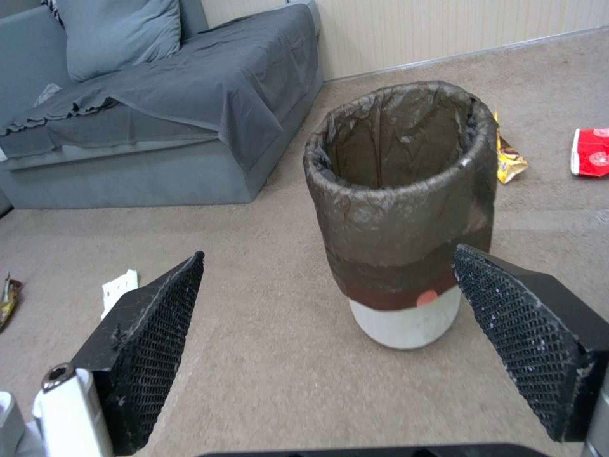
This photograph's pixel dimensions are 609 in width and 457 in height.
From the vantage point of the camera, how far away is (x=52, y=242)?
114.6 cm

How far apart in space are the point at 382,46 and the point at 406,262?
3.778ft

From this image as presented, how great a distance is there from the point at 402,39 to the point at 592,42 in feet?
2.06

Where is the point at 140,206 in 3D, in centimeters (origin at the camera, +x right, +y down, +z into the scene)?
(-60.7, -6.8, 115.2)

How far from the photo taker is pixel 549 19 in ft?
3.70

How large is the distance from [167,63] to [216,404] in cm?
95.4

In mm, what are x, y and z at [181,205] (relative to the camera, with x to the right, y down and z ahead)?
(-420, -65, 1071)

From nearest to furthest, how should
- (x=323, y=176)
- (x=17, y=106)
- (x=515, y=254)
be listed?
1. (x=323, y=176)
2. (x=515, y=254)
3. (x=17, y=106)

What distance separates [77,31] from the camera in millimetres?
1316

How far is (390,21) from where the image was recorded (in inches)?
49.77

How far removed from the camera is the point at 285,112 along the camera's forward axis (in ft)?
3.34

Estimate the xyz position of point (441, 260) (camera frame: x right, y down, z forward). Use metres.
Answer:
(0.174, 0.028, 0.387)

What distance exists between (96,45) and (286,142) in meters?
0.89

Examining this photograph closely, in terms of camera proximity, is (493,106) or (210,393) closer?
(210,393)

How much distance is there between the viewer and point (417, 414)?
44.9cm

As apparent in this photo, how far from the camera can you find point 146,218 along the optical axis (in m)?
1.07

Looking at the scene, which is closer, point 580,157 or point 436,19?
point 580,157

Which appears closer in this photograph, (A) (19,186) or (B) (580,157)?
(B) (580,157)

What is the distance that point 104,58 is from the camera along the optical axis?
1.28m

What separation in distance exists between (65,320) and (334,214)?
800mm

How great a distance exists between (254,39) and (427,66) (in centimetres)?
74.2

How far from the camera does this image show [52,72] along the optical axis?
55.50 inches

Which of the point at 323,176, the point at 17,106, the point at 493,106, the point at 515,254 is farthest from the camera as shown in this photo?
the point at 17,106
